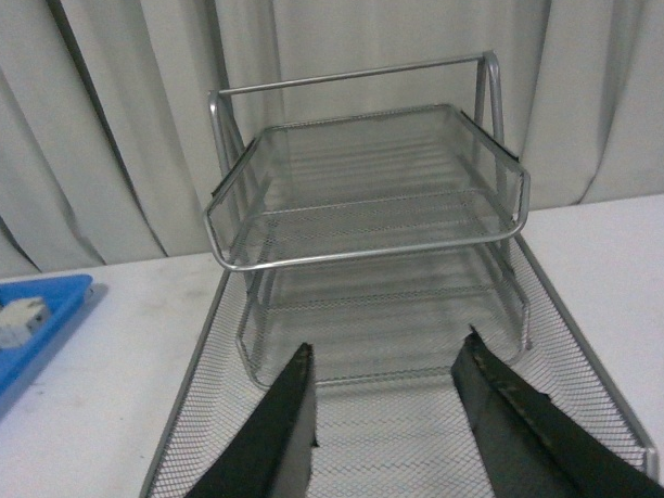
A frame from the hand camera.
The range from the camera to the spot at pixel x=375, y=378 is 41.8 cm.
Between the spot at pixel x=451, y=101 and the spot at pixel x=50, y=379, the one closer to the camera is the spot at pixel x=50, y=379.
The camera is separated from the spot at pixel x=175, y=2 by 49.6 cm.
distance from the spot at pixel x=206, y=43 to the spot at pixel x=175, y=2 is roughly 5.5 cm
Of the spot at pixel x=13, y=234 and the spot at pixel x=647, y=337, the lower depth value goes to the spot at pixel x=647, y=337.
